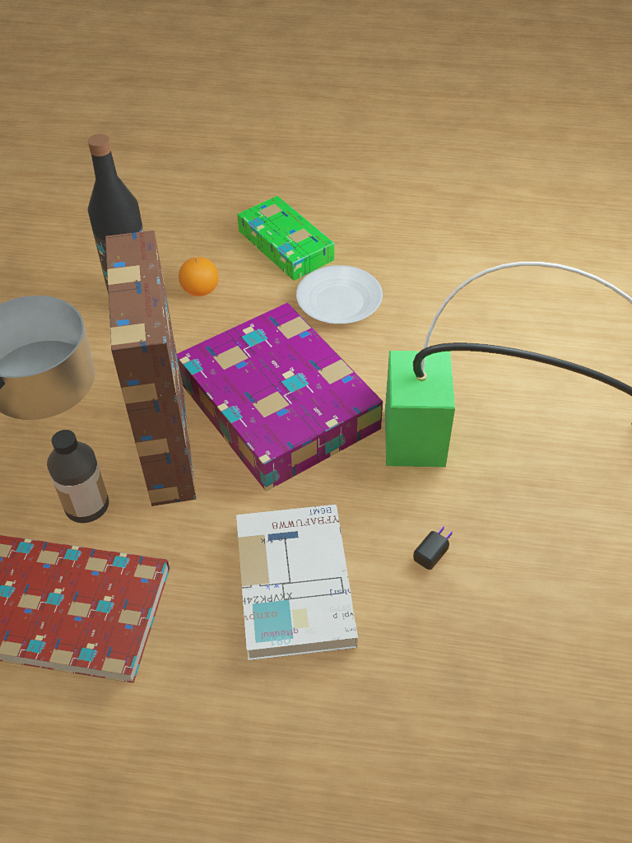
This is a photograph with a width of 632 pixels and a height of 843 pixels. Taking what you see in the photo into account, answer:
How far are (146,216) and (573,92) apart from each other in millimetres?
940

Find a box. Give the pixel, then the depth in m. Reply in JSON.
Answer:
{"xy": [279, 394], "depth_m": 1.300}

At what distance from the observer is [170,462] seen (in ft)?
3.906

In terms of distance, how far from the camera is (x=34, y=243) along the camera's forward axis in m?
1.622

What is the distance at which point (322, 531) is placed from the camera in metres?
1.195

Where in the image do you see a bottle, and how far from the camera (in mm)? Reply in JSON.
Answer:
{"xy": [76, 478], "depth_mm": 1167}

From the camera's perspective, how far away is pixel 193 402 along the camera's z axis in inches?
54.24

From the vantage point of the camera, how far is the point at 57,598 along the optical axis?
1.141 m

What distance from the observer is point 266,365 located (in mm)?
1337

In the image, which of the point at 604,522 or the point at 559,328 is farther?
the point at 559,328

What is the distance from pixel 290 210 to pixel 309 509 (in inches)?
24.74

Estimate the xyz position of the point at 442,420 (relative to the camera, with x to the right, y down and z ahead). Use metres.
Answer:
(0.167, -0.002, 1.213)

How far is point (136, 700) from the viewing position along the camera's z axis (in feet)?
3.539

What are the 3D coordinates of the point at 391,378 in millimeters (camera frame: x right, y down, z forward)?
(101, -58, 1228)

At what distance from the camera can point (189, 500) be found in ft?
4.134

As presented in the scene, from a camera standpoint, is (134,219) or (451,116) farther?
(451,116)

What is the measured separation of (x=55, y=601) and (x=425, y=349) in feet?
1.860

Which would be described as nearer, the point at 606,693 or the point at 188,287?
the point at 606,693

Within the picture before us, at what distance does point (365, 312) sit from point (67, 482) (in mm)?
564
